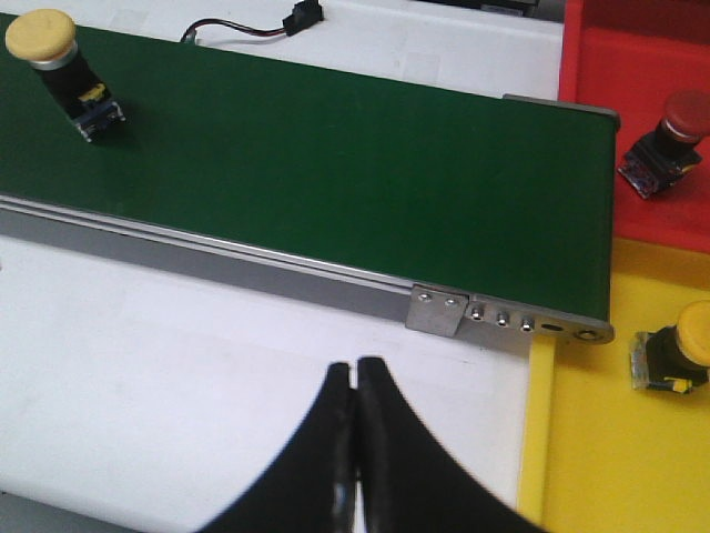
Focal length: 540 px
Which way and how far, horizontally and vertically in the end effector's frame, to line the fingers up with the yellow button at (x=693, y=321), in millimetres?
180 millimeters to the right / 64 millimeters down
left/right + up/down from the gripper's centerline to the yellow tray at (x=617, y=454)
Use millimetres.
158 millimeters to the right / 157 millimeters down
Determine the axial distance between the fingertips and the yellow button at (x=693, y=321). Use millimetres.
159 millimeters
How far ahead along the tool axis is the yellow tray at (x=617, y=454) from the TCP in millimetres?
166 millimeters
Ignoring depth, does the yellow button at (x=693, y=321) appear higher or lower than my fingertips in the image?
higher
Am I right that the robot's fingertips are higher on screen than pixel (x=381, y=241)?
no
